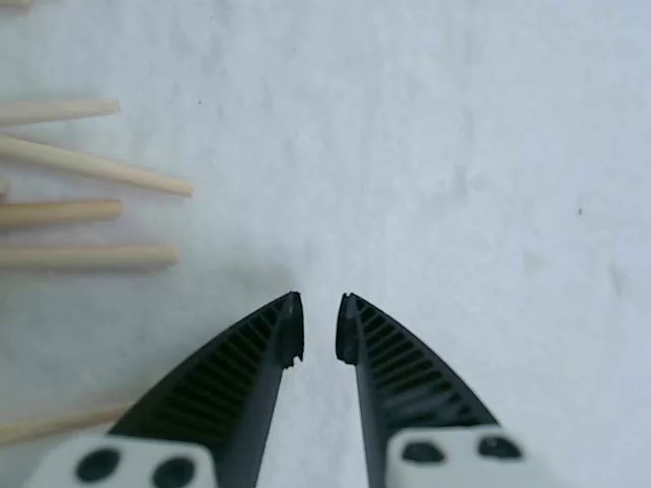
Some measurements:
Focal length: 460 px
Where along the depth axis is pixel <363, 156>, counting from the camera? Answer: 176 mm
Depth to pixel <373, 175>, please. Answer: 177 mm
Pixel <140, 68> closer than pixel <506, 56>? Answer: Yes
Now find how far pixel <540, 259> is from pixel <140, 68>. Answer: 177 mm
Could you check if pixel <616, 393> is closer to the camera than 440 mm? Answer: Yes
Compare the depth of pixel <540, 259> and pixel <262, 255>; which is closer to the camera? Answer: Pixel <262, 255>
